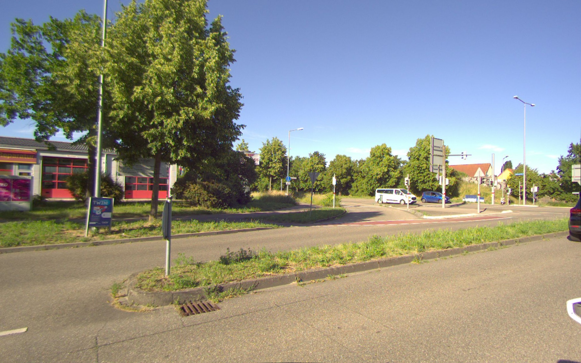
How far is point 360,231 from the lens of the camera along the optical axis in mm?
11520

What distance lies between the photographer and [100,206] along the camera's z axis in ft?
30.8

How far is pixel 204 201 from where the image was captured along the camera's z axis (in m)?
19.6

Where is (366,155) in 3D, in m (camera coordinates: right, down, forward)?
(17.50, -6.46, 70.47)

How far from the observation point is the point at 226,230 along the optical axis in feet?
38.1

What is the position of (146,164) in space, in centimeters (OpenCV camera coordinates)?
(-1011, -127, 2052)

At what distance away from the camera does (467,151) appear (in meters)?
33.9

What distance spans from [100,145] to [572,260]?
1454 centimetres

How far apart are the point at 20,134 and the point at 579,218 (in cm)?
4168

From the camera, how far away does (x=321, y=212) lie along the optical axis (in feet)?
62.2

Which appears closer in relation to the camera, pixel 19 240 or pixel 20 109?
pixel 19 240

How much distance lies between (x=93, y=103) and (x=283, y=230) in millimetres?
8111

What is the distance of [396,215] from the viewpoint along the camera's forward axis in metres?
19.4

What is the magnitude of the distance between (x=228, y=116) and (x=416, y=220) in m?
11.2

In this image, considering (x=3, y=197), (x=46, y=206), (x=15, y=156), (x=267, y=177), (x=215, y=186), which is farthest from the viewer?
(x=267, y=177)

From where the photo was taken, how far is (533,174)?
55.3m

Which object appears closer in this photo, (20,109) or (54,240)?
(54,240)

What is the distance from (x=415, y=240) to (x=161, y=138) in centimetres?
857

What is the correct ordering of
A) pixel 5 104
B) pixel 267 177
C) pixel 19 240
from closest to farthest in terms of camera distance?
pixel 19 240
pixel 5 104
pixel 267 177

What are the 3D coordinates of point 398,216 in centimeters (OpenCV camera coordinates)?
(662, 198, 1855)

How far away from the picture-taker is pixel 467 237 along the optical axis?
27.4 ft

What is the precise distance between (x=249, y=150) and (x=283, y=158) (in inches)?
380

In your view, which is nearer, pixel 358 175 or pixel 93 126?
pixel 93 126
